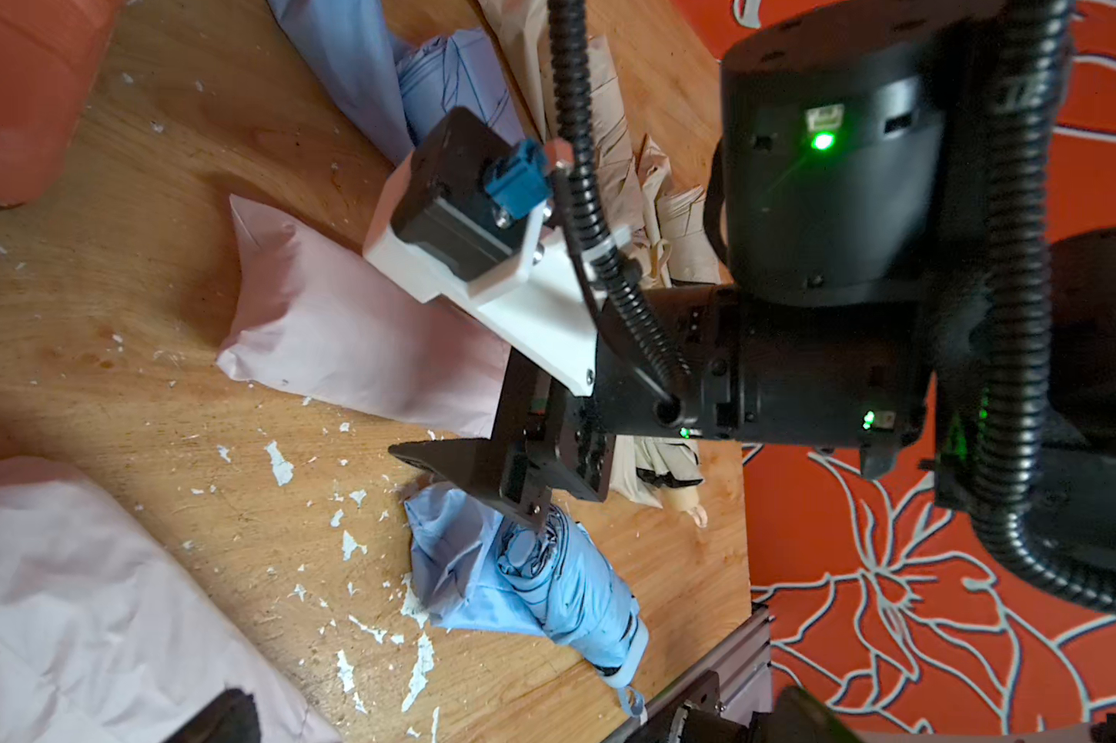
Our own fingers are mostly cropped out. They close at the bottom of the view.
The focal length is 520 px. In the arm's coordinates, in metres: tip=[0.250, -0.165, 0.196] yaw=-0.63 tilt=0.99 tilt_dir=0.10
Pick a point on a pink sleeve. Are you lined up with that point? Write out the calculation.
Pink sleeve: at (348, 332)
Where the gripper would land if lowered straight down: (216, 599)
Error right in the image: about 0.039 m
Error up in the image: about 0.100 m
Image right, in the arm's axes = (cos(yaw), sin(yaw)) = (cos(-0.63), sin(-0.63)) = (0.808, -0.589)
Image up, in the arm's axes = (-sin(yaw), cos(yaw)) = (0.589, 0.808)
Move = error right * image right + error up * image up = 0.039 * (0.808, -0.589) + 0.100 * (0.589, 0.808) = (0.090, 0.058) m
New position = tip + move = (0.250, -0.165) + (0.090, 0.058) = (0.340, -0.107) m
Distance to move = sqrt(0.090^2 + 0.058^2) = 0.107 m
Lined up (within 0.02 m)? 0.107 >= 0.02, so no
